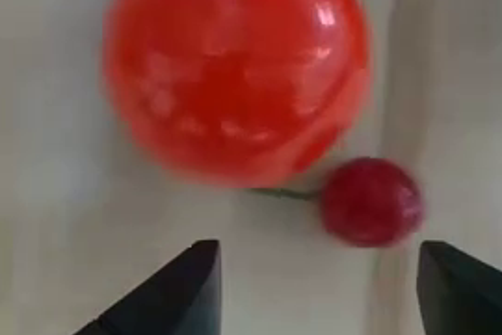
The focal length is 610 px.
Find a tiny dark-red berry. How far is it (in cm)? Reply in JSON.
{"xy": [370, 200], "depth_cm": 13.7}
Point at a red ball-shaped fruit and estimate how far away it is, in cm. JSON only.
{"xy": [235, 51], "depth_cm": 10.5}
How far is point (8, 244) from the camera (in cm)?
14.1
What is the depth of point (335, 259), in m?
0.15
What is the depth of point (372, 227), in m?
0.14
